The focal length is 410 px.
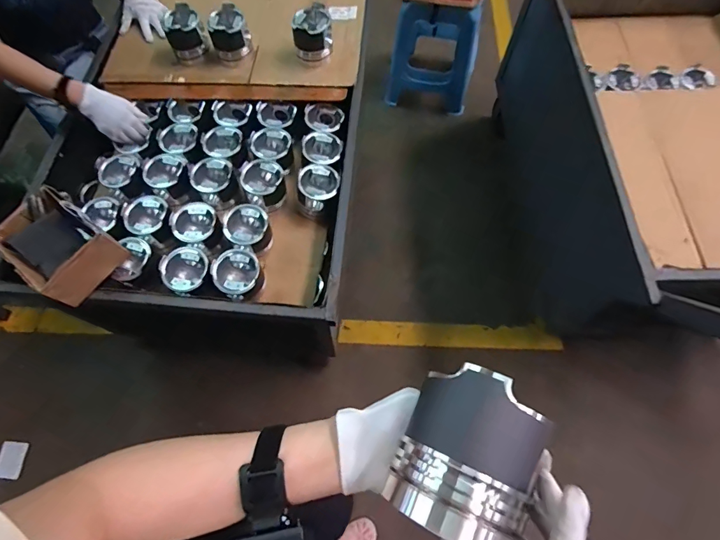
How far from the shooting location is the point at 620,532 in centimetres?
123.4

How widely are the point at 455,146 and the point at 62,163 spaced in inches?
49.07

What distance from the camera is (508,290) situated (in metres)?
1.539

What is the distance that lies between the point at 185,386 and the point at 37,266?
2.411ft

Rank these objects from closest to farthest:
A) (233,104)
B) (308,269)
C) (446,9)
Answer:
(308,269) < (233,104) < (446,9)

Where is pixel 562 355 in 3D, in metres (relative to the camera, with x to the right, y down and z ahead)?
(0.688, 0.290, 1.434)

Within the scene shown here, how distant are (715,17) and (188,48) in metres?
1.640

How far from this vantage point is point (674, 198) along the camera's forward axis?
100.1 centimetres

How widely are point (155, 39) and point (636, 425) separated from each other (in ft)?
5.976

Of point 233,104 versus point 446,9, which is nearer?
point 233,104

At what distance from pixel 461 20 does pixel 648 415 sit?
150.1cm

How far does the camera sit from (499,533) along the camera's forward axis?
0.274 m

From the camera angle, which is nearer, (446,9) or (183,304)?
(183,304)

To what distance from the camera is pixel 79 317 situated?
60.18 inches

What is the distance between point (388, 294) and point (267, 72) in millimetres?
845

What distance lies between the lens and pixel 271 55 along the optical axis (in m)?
1.116

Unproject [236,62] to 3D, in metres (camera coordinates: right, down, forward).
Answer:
(-0.322, -0.539, 1.045)

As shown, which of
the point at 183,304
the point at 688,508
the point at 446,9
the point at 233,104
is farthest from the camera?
the point at 446,9

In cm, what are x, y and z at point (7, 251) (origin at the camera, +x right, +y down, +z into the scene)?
(-66.6, -3.5, 74.4)

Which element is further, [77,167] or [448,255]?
[448,255]

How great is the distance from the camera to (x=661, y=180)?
1032 millimetres

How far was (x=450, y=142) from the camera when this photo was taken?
154.4 cm

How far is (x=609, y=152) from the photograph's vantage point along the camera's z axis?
924mm
